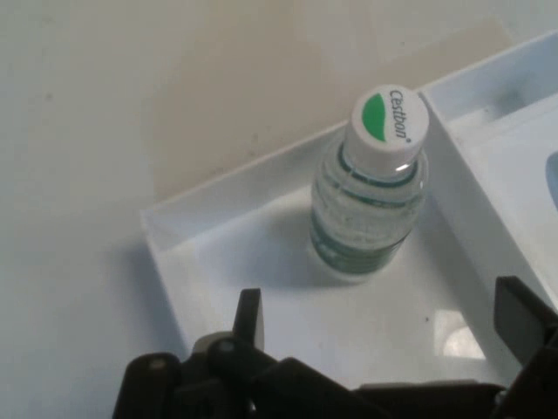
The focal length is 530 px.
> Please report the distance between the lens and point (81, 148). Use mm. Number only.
424
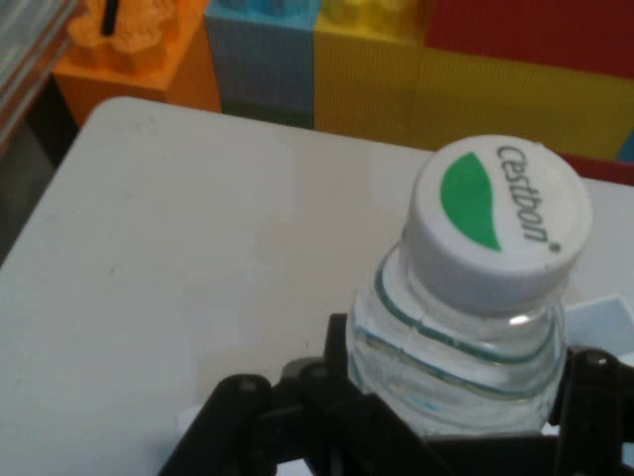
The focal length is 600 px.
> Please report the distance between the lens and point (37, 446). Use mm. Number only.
427
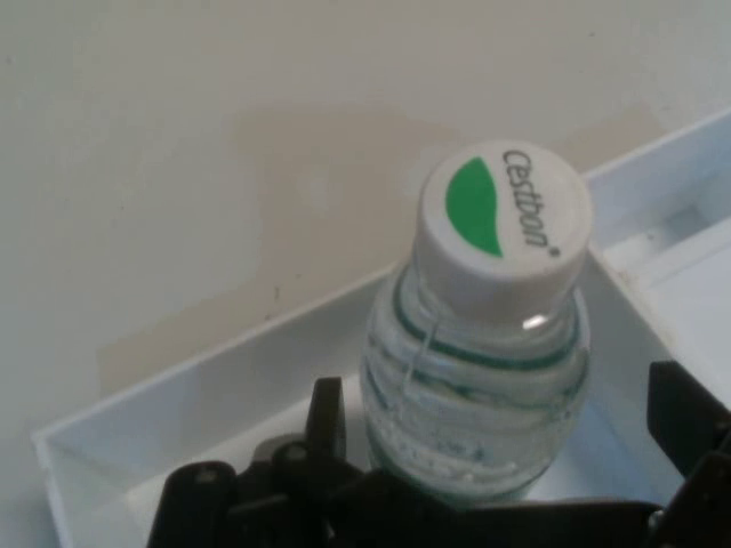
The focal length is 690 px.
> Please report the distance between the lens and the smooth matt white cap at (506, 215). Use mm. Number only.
127
